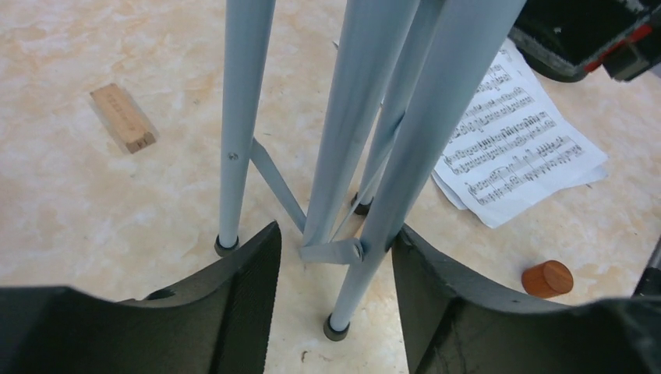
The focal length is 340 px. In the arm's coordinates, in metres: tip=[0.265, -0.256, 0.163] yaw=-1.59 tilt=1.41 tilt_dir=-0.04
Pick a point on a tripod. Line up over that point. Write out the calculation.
Tripod: pixel (355, 155)
Spot straight below the gripper: (330, 248)
Error right in the image ≈ 0.003 m
Error up in the image ≈ 0.015 m
Image right, in the arm's axes = (cos(yaw), sin(yaw)) = (cos(-1.59), sin(-1.59)) = (-0.019, -1.000)
Image up, in the arm's axes = (-sin(yaw), cos(yaw)) = (1.000, -0.019)
Move = error right * image right + error up * image up = 0.003 * (-0.019, -1.000) + 0.015 * (1.000, -0.019) = (0.015, -0.003) m
Target = tip + move = (0.265, -0.256) + (0.015, -0.003) = (0.280, -0.259) m
Length of the move = sqrt(0.015^2 + (-0.003)^2) = 0.015 m
Lined up before moving (within 0.02 m)? 0.015 < 0.02, so yes
